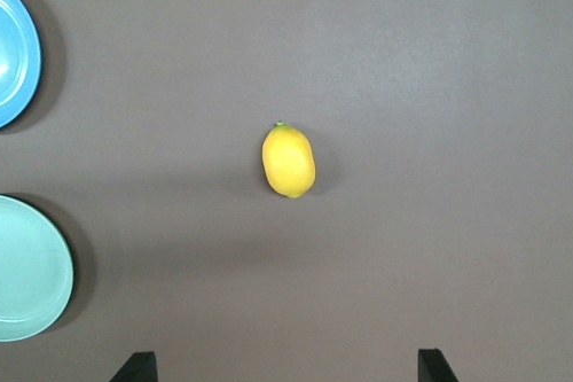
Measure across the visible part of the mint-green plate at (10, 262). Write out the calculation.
Physical size ≈ 19.2 cm
Edge pixels: (10, 197), (10, 340)
Size in the image = 340 - 197 = 143 px
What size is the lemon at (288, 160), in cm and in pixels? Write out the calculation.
Physical size ≈ 8.4 cm
Edge pixels: (288, 125), (288, 196)
Size in the image = 196 - 125 = 71 px
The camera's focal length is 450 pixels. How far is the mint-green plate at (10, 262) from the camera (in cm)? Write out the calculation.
Distance = focal length * physical size / size in the image = 450 * 19.2 / 143 = 60.4 cm
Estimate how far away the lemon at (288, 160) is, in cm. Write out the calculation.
Distance = focal length * physical size / size in the image = 450 * 8.4 / 71 = 53.2 cm
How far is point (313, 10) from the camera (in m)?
0.536
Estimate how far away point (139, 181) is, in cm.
56.8
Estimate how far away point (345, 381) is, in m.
0.622
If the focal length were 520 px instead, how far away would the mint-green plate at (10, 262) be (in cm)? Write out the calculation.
Distance = focal length * physical size / size in the image = 520 * 19.2 / 143 = 69.8 cm
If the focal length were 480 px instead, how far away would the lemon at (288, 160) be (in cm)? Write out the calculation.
Distance = focal length * physical size / size in the image = 480 * 8.4 / 71 = 56.8 cm
